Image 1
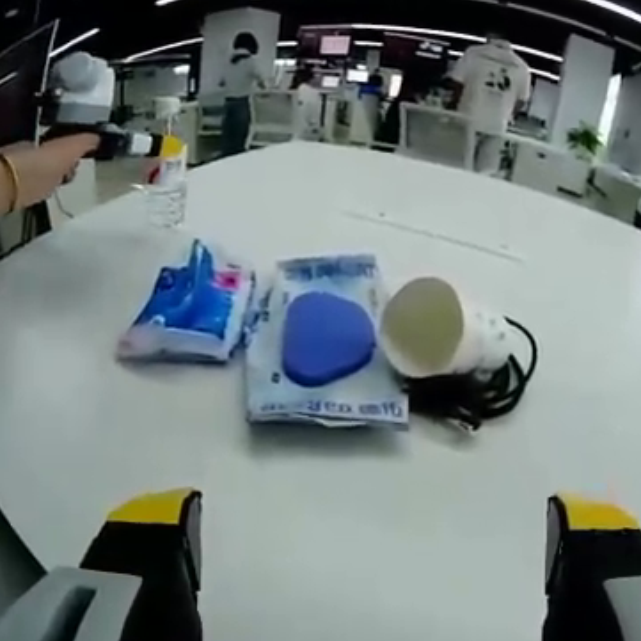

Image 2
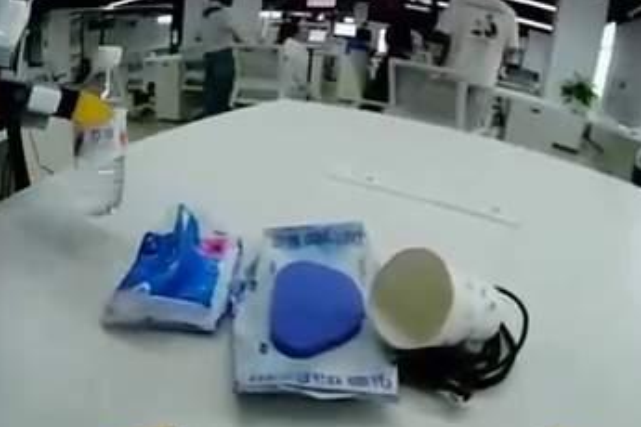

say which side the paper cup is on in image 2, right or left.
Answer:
right
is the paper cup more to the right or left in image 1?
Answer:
right
